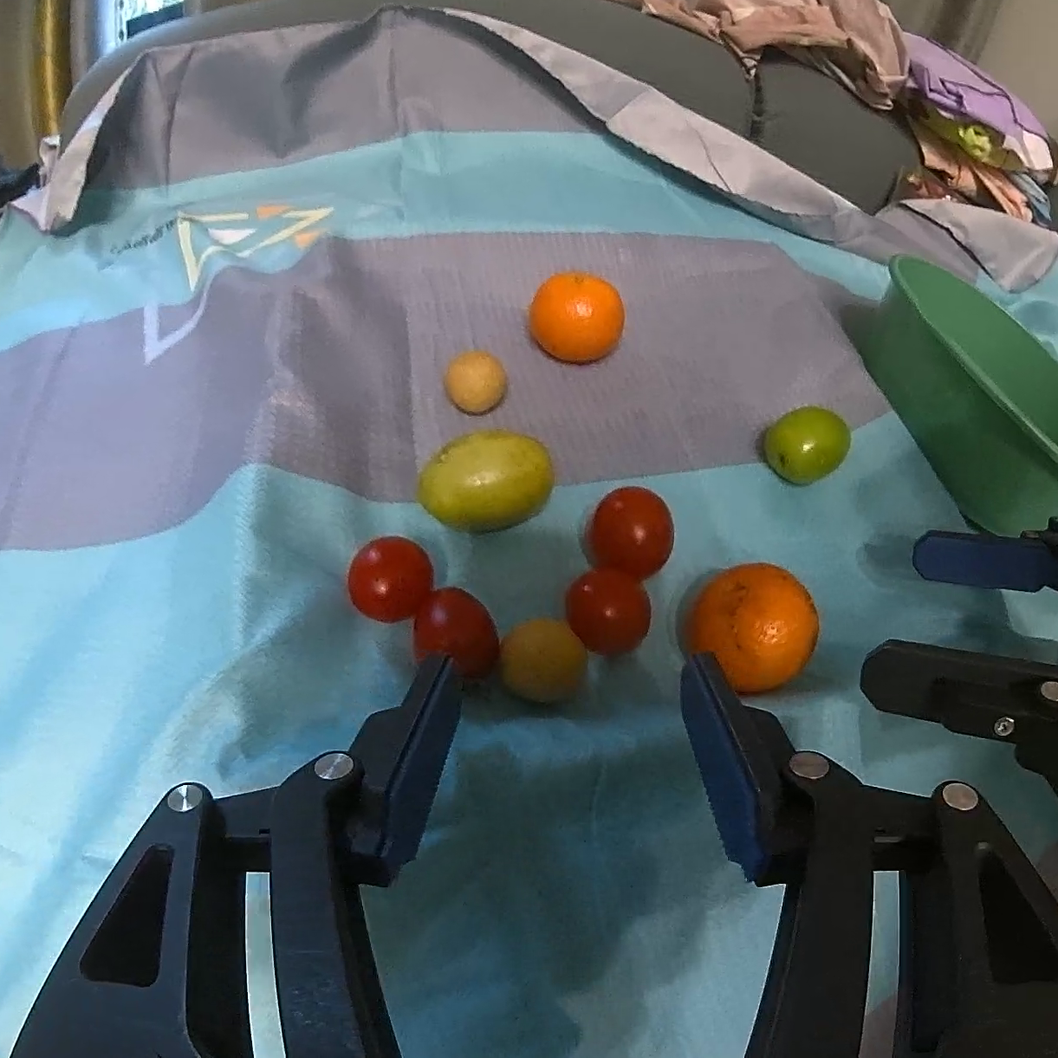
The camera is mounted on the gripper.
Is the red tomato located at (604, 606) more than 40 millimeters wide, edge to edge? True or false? false
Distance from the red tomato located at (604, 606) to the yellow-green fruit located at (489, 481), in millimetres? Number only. 54
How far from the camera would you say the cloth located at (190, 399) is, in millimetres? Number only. 194
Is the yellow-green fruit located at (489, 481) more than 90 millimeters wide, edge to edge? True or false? false
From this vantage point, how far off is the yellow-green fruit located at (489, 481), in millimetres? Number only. 171
